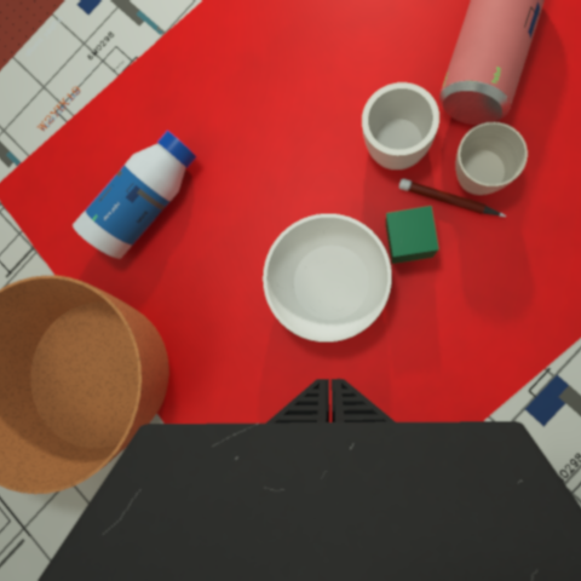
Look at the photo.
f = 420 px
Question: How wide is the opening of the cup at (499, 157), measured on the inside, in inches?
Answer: approximately 1.8 in

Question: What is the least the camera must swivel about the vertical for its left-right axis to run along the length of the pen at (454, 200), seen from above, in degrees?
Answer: approximately 21°

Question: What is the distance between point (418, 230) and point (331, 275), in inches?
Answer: approximately 3.1 in

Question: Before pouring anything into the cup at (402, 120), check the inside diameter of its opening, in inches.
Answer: approximately 1.9 in

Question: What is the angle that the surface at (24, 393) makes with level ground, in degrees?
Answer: approximately 76°

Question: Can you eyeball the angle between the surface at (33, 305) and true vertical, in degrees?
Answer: approximately 12°

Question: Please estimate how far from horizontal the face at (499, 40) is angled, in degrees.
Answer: approximately 5°

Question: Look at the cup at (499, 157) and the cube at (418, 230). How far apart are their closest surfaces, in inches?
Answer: approximately 1.3 in

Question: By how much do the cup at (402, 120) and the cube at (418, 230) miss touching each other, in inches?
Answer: approximately 1.5 in

